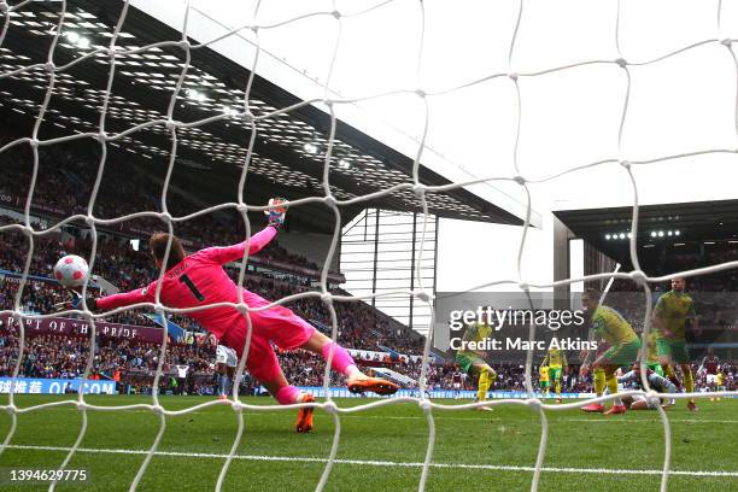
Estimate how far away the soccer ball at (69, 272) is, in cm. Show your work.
Opposite edges: (53, 270), (88, 270)
Real size ≈ 21.2 cm
Size in the image = 88 - 53 = 35 px
Focal length ≈ 790 px
Depth = focal length * real size / size in the image = 790 * 21.2 / 35 = 478.5 cm
